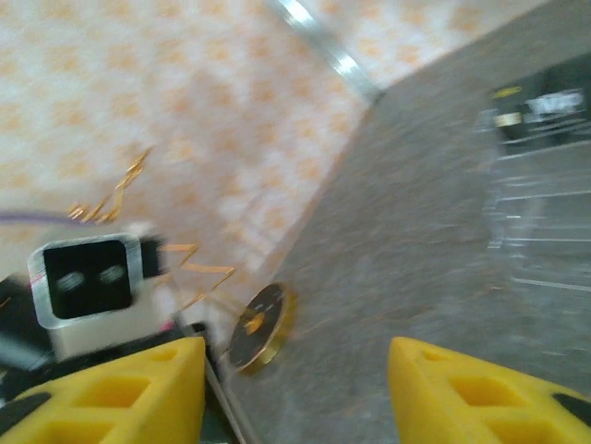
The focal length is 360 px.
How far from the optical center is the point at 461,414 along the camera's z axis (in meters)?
0.058

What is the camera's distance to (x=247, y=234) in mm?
781

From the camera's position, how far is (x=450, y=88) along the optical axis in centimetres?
58.9

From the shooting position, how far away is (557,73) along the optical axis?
0.236 meters

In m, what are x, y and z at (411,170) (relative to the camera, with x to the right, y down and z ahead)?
(0.164, -0.071, 0.527)

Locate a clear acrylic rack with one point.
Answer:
(545, 213)

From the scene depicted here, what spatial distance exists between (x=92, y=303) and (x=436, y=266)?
1.030ft

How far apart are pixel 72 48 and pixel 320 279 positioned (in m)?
0.601

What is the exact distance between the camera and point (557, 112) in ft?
0.779

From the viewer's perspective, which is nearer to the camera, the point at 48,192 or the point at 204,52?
the point at 48,192

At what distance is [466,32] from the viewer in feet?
2.093

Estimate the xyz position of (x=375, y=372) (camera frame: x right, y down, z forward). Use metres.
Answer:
(0.075, 0.151, 0.354)

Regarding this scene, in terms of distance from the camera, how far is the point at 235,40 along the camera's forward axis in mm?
767

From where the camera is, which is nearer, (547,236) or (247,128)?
(547,236)

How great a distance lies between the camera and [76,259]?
6.78 inches

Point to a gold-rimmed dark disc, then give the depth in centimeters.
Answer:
(261, 324), 56.4 centimeters

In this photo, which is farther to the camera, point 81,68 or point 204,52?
point 204,52

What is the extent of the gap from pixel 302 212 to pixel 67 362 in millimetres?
676

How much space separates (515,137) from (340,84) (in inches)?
26.23
